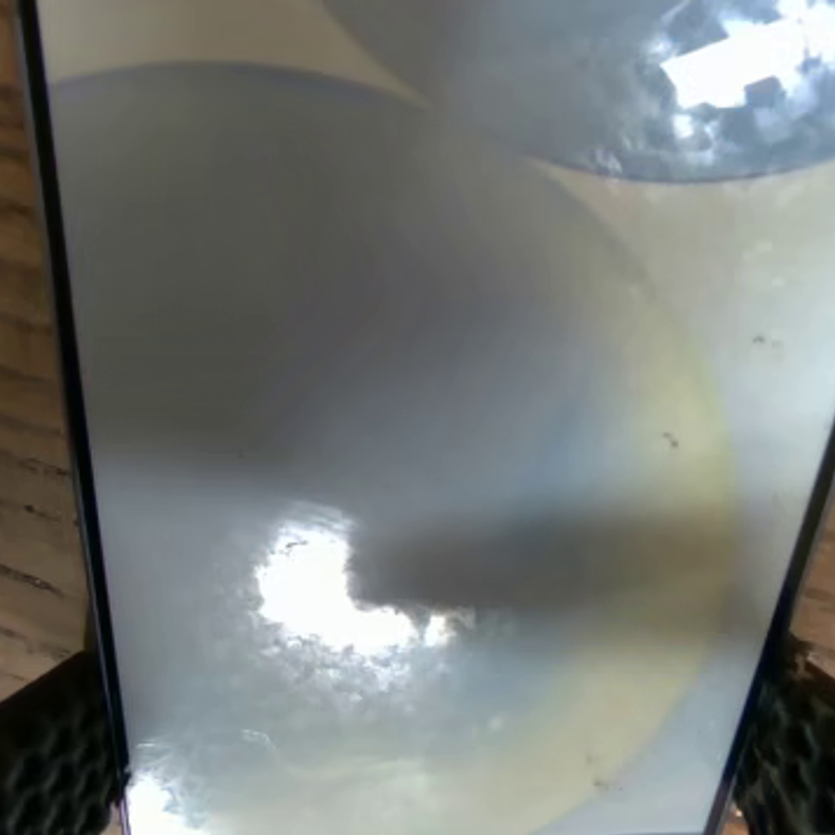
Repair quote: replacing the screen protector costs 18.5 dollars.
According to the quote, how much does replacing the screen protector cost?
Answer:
18.5 dollars
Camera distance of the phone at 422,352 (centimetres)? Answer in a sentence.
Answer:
The phone at 422,352 sits 6.9cm from the camera.
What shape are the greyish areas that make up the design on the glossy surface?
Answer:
They are rounded, like parts of large circles.
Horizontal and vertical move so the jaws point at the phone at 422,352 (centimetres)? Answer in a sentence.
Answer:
Centering the claw on the phone at 422,352 means moving it 0.3cm to the right and 4.7cm up.
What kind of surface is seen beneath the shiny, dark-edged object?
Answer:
The shiny object is above a brown wood-grained surface.
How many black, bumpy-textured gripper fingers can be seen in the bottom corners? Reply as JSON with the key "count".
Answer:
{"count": 2}
